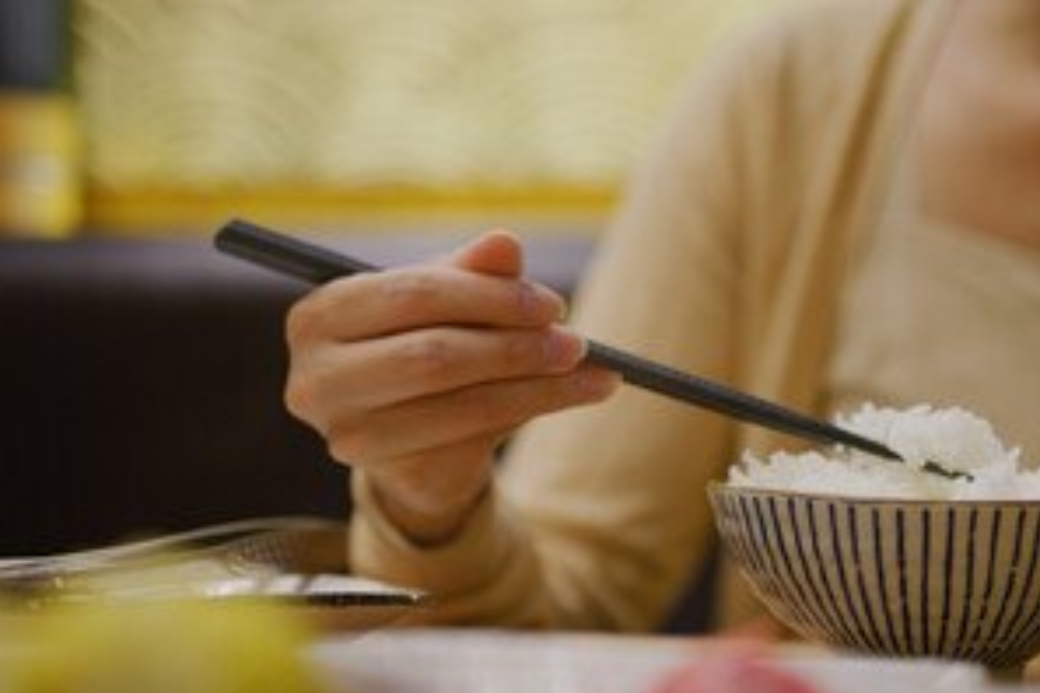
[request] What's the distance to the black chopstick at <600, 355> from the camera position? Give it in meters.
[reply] The camera is 0.618 m from the black chopstick at <600, 355>.
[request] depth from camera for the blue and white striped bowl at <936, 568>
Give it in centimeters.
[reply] I'd estimate 54.2 cm.
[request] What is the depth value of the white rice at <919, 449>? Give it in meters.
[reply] That's 0.596 m.
